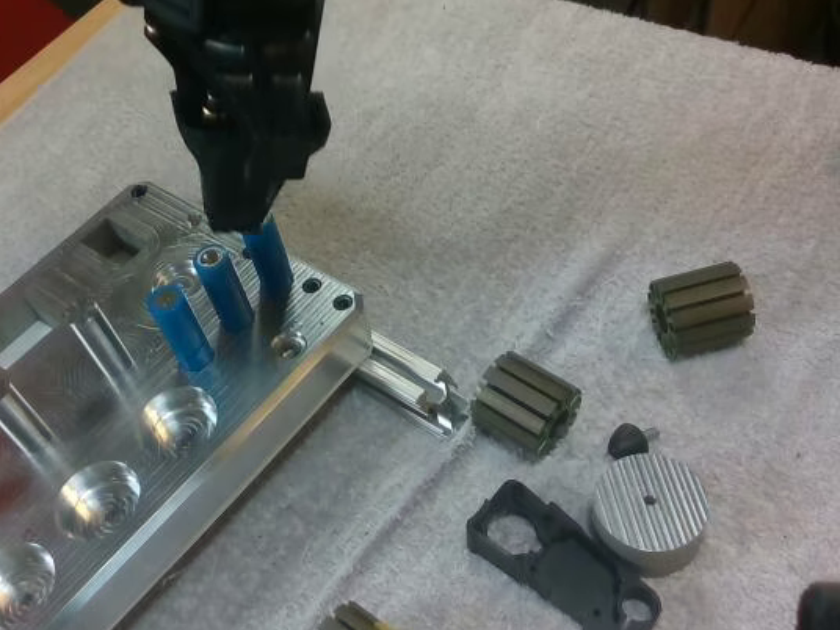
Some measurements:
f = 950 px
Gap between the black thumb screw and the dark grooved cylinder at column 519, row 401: 2 cm
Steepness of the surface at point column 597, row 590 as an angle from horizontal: 6°
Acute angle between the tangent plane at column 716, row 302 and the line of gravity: 70°
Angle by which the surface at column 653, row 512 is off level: 2°
